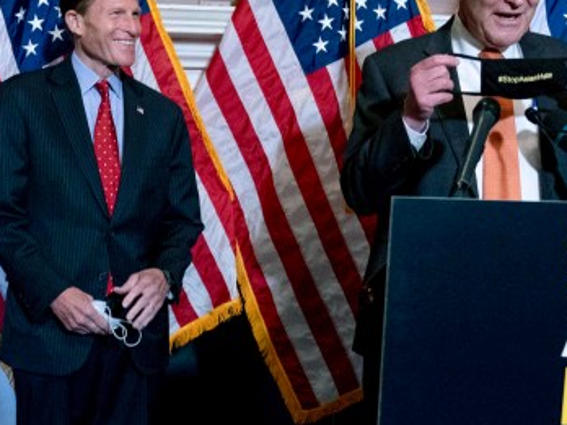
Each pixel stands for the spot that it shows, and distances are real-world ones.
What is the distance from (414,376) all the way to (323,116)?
6.32 ft

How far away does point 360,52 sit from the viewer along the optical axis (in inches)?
133

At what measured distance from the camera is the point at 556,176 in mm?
2169

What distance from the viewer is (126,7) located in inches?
103

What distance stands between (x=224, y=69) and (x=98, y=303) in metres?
1.05

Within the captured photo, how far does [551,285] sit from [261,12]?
202 centimetres

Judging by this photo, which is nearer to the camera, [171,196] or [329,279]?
[171,196]

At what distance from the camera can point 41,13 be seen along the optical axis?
3125mm

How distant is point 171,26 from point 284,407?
4.32 ft

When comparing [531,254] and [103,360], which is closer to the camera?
[531,254]

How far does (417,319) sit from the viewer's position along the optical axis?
1444 mm

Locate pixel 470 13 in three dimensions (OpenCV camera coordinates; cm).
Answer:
(35, -38, 217)

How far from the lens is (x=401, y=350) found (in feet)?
4.72

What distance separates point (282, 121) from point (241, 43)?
0.88 feet

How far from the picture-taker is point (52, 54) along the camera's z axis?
10.3 feet

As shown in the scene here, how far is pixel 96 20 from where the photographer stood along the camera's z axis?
2.61m

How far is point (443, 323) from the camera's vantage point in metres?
1.45

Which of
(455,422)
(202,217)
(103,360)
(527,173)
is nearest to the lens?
(455,422)

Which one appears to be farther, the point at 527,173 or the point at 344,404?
the point at 344,404

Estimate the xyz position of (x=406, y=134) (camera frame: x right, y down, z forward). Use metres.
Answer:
(0.21, -0.14, 1.96)

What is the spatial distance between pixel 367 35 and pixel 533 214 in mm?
1995

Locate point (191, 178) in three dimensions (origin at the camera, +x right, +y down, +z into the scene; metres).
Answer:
(-0.23, -0.09, 2.79)

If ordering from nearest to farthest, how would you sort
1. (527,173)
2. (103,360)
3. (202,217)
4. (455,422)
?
1. (455,422)
2. (527,173)
3. (103,360)
4. (202,217)
